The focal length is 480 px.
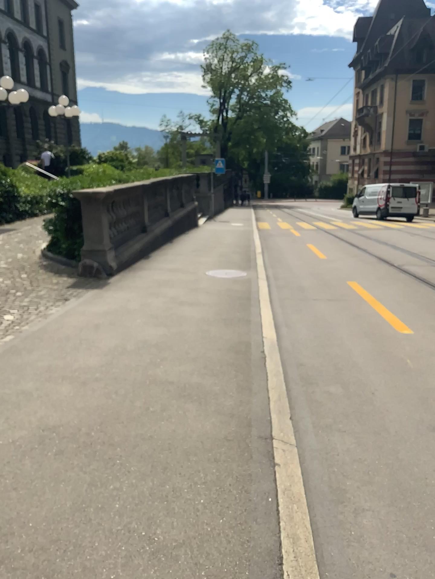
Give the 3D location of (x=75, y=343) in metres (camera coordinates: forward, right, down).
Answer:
(4.37, -1.28, 0.55)

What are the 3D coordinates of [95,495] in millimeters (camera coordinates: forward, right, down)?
(2229, -561, 981)

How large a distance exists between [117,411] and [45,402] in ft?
1.69

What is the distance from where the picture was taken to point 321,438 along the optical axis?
2.94 metres

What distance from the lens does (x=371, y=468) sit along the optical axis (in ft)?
8.65

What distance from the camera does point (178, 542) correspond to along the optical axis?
1.95 metres

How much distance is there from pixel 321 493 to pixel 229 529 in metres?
0.60

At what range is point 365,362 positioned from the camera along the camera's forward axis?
13.5ft

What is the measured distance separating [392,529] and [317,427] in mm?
950

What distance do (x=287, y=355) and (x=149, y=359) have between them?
1.21 m

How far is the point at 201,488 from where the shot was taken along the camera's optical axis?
7.54 feet

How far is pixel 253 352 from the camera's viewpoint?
13.9 ft

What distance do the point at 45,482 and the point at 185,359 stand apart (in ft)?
5.85

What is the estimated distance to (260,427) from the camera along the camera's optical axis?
2.94 metres

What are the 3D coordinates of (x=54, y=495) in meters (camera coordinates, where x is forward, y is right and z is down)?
(2.23, -0.75, 0.98)

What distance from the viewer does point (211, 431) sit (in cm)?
285

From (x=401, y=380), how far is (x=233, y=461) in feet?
6.10

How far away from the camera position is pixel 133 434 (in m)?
2.79
